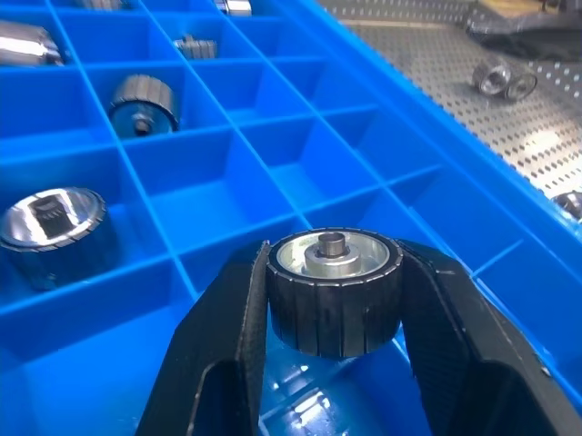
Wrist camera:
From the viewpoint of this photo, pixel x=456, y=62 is 440 mm away.
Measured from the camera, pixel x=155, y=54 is 218 mm away.
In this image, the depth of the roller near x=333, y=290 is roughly 75 mm.
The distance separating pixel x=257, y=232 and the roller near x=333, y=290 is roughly 66 mm.
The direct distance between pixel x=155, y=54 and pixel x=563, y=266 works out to 245 mm.
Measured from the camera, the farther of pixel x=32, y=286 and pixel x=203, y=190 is pixel x=203, y=190.
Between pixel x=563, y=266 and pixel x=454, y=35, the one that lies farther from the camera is pixel x=454, y=35.
